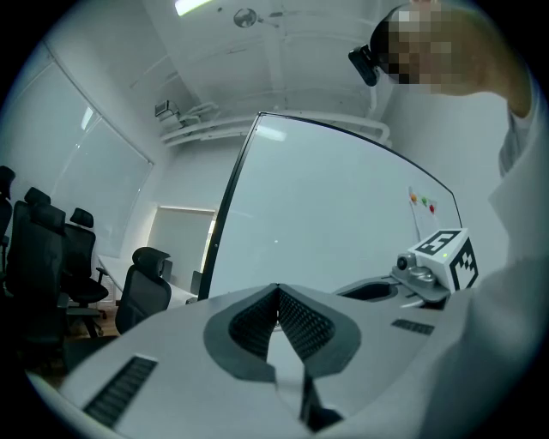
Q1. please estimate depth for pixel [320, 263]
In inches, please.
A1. 9.3 inches

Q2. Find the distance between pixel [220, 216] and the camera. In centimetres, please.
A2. 24.5 centimetres

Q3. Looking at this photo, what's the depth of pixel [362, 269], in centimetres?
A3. 23.7 centimetres

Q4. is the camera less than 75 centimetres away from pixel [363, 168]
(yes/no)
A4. yes

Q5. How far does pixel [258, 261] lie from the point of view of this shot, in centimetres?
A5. 22.8 centimetres

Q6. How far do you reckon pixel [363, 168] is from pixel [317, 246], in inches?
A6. 11.0 inches

